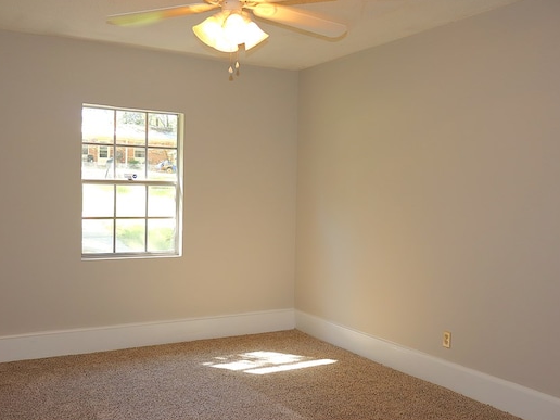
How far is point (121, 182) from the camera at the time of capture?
477cm

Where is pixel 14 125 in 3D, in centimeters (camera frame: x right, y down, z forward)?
(-196, -62, 428)

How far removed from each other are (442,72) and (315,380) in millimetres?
2277

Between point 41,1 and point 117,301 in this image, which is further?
point 117,301

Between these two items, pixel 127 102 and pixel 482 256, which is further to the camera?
pixel 127 102

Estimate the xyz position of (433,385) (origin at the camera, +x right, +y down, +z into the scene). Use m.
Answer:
(1.04, 1.19, 3.91)

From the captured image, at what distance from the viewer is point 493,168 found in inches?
140

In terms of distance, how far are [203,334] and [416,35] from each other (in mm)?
3001

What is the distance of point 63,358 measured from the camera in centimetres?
439

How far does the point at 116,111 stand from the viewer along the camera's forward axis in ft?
15.6

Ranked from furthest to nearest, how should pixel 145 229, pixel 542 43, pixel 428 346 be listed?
1. pixel 145 229
2. pixel 428 346
3. pixel 542 43

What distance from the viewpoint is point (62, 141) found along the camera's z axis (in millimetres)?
4459

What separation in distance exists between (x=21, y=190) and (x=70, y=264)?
667 mm

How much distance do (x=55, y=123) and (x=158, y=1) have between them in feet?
5.00

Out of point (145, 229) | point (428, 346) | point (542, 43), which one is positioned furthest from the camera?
point (145, 229)

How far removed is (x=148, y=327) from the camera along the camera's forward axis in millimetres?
4827

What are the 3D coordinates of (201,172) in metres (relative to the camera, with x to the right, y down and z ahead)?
(-0.68, -0.33, 5.04)

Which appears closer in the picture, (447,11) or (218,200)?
(447,11)

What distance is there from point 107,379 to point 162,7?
2.47 meters

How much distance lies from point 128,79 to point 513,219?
3100mm

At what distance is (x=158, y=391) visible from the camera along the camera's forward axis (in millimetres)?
3733

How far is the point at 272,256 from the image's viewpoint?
17.8 feet

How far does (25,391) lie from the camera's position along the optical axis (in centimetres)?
367
